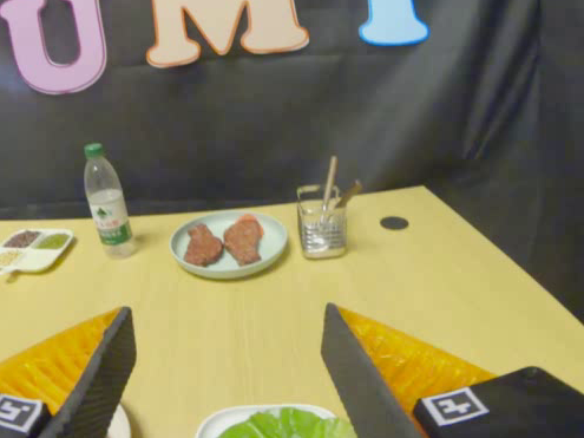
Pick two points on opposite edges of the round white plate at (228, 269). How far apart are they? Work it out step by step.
Actual size ≈ 21.9 cm
Edges: (170, 244), (287, 244)
Apparent size = 287 − 170 = 117 px
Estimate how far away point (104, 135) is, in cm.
94.8
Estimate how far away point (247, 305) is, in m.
0.546
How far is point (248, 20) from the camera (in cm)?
84.5
